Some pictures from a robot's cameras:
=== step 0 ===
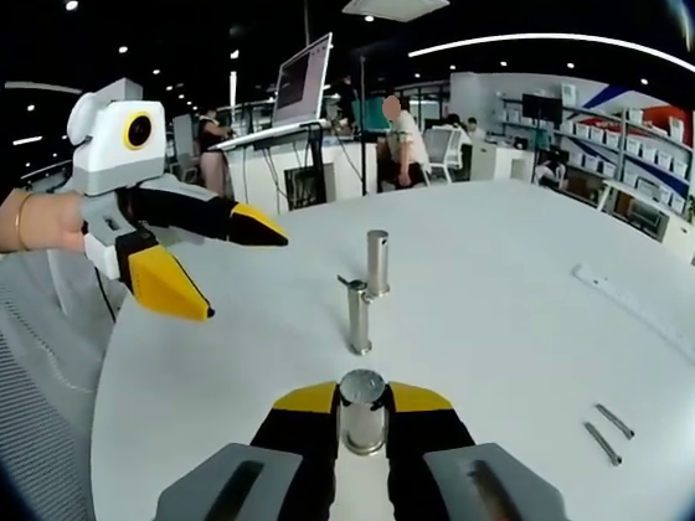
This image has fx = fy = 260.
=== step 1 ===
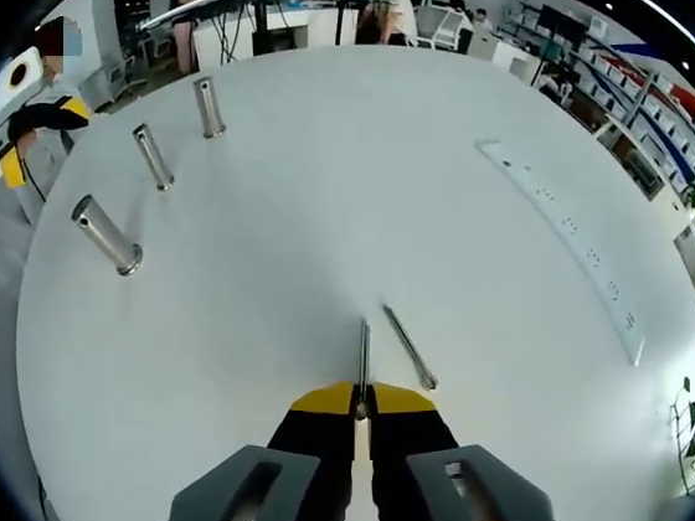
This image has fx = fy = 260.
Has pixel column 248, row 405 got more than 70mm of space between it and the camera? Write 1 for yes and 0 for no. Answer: 1
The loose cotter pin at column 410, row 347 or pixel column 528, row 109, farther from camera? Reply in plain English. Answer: I'd go with pixel column 528, row 109.
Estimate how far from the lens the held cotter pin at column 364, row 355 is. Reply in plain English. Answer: About 129mm.
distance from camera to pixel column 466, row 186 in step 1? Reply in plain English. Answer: About 205mm.
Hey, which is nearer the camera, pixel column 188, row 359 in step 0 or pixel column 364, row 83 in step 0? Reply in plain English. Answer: Pixel column 188, row 359 in step 0, by the look of it.
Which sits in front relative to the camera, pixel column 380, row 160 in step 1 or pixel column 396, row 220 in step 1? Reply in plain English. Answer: Pixel column 396, row 220 in step 1.
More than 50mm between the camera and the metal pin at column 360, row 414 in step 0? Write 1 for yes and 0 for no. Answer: 1
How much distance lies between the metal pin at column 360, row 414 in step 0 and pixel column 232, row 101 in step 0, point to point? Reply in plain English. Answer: That's roughly 5753mm.
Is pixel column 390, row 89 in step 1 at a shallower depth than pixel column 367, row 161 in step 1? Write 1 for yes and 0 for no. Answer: 0
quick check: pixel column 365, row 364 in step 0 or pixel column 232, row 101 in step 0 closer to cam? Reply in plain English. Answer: Pixel column 365, row 364 in step 0 sits closer.
